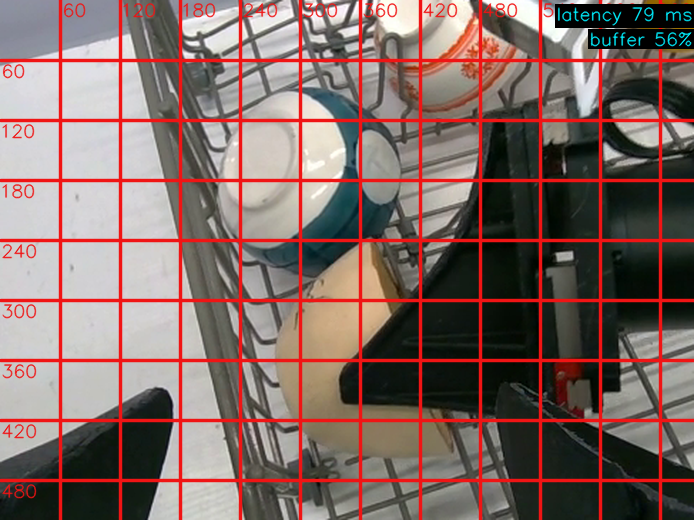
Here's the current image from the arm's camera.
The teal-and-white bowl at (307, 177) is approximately 10.0 cm in width.
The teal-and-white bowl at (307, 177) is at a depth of 28.7 cm.
